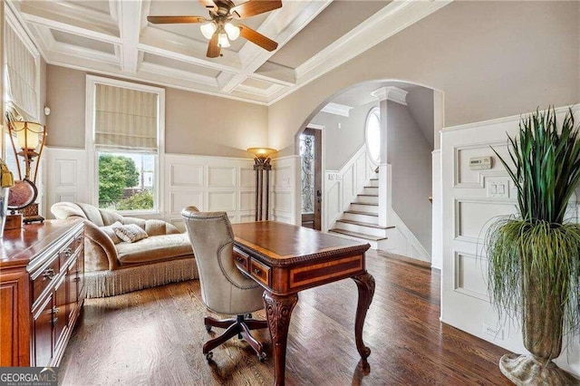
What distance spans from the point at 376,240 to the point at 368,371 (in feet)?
10.7

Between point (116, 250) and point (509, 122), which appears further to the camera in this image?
point (116, 250)

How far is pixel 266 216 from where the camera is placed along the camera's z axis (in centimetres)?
503

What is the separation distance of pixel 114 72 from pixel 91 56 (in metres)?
0.32

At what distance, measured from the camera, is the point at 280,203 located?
4977 millimetres

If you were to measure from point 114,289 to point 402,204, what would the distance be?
4.94 metres

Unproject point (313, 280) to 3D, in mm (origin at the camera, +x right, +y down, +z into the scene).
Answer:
(134, 509, 1483)

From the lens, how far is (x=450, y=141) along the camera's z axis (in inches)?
88.0

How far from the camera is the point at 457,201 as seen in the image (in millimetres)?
2197

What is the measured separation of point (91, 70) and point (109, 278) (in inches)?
121

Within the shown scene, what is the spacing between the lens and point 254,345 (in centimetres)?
180

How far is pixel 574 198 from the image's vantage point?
5.33 ft

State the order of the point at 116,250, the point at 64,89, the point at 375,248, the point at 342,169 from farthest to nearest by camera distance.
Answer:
1. the point at 342,169
2. the point at 375,248
3. the point at 64,89
4. the point at 116,250

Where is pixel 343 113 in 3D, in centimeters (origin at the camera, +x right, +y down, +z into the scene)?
(127, -189, 609)

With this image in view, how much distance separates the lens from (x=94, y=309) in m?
2.50

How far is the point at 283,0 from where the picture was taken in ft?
8.70

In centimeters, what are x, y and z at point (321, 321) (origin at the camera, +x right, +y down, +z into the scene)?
(29, 117, 233)

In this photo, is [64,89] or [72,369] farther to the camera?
[64,89]

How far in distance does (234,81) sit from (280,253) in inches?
141

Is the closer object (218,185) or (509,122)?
(509,122)

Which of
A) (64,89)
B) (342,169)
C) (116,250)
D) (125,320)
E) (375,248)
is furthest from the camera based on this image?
(342,169)

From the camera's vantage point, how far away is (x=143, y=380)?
1.59 metres

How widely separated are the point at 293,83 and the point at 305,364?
13.0 ft
